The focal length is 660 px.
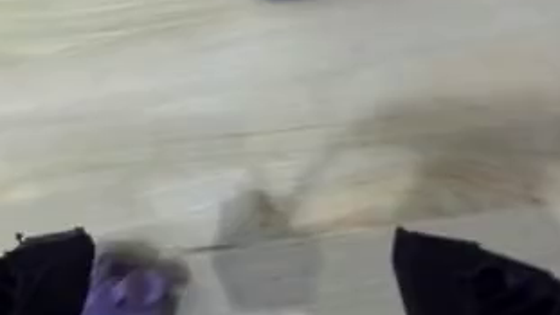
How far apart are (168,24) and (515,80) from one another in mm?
203

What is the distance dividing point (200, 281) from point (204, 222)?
0.117 ft

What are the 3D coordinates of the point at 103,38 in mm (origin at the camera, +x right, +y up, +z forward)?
(-111, 74, 411)

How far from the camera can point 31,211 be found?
1.342 ft

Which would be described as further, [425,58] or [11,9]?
[11,9]

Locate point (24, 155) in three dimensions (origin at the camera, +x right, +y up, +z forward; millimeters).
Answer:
(-164, 1, 413)

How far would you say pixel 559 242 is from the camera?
1.185 ft

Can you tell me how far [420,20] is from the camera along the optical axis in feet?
1.254

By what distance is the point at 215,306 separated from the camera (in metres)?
0.386

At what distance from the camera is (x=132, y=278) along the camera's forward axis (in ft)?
1.232

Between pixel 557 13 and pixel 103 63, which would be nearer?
pixel 557 13

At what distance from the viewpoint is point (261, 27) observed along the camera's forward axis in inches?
15.59

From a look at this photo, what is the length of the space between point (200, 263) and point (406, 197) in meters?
0.126

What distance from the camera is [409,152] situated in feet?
1.237

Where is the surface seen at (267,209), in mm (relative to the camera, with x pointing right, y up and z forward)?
(-8, -31, 386)

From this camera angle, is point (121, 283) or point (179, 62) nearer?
point (121, 283)

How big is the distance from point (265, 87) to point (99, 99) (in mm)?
105

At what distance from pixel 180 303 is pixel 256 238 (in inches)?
2.39

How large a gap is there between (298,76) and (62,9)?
6.23 inches

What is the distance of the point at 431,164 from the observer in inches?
14.75

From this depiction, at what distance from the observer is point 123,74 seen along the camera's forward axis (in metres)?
0.407
